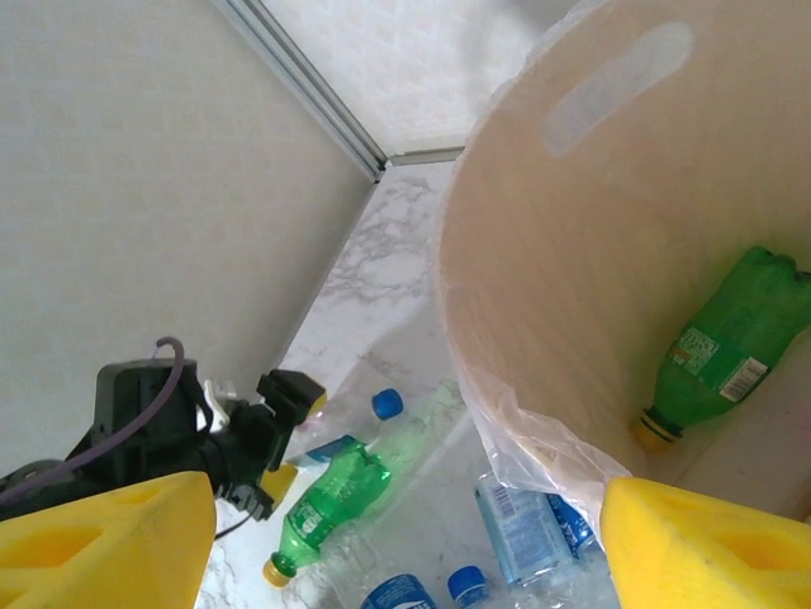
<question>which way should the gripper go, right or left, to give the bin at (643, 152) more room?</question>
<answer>left</answer>
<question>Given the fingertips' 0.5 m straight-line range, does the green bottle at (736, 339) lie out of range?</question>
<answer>No</answer>
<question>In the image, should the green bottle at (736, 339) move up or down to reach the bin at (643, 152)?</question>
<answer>up</answer>
